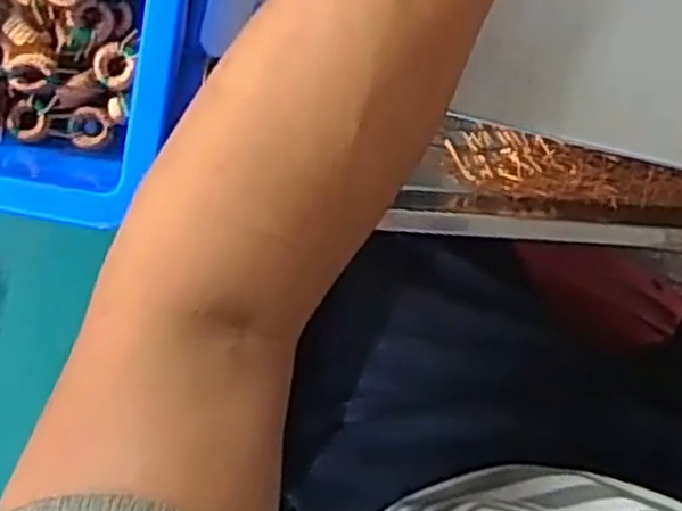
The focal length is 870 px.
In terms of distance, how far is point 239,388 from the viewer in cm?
30.0

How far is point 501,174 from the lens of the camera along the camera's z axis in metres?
0.518

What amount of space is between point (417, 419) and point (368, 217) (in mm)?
213

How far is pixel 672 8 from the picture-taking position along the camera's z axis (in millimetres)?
345

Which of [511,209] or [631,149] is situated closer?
[631,149]

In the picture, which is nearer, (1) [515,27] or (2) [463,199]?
(1) [515,27]

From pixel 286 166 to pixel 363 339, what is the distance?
0.240 metres

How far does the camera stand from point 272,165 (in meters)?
0.299

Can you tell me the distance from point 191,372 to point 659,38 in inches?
8.98

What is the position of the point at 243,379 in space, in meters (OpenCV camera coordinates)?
(-0.033, 0.041, 0.303)

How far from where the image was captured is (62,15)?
0.365 meters

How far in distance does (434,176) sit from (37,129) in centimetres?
23.2

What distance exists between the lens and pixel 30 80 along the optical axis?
1.207 feet

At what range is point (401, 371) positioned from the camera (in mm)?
523

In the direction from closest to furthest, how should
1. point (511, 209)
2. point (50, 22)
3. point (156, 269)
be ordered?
point (156, 269)
point (50, 22)
point (511, 209)

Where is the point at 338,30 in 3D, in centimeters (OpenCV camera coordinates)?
(-0.1, -7.9, 29.6)

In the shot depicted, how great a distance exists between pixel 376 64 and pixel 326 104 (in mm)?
23

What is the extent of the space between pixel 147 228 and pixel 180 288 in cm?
2.6

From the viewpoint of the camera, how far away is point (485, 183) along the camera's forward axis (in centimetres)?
52.0

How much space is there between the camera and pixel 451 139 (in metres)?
0.516

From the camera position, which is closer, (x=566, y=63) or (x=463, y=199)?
(x=566, y=63)

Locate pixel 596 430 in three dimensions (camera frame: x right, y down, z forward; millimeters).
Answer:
(153, 103, 535)

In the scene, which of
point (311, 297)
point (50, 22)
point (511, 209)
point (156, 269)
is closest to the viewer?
point (156, 269)
